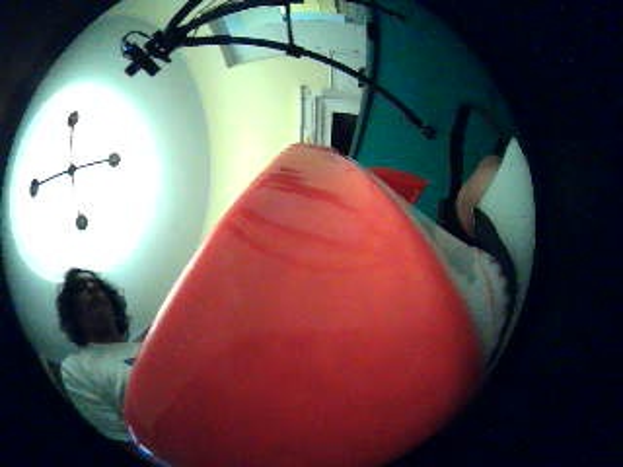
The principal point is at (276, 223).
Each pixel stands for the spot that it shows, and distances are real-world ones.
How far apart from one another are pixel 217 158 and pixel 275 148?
1360mm

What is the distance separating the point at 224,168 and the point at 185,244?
1979 millimetres

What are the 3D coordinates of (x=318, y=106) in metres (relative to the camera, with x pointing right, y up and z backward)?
(0.683, 1.925, -2.016)

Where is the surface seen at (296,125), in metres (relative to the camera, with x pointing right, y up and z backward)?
(0.390, 1.873, -2.548)

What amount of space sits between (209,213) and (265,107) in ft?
8.706

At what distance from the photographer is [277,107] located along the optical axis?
243.6 cm

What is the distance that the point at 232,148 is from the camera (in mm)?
3014

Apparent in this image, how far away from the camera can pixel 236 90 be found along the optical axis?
232.2 centimetres

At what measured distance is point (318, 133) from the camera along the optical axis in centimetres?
231.0

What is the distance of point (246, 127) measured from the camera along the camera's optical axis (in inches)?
109.86

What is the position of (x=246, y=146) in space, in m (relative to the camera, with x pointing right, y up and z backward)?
(-0.635, 1.626, -2.951)

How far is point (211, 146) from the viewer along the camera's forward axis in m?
3.083

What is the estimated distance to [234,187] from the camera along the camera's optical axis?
127.41 inches

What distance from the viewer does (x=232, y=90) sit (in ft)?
7.637

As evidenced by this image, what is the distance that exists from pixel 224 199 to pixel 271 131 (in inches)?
70.61

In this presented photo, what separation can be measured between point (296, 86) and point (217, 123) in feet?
6.144

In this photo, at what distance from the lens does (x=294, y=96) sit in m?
2.189
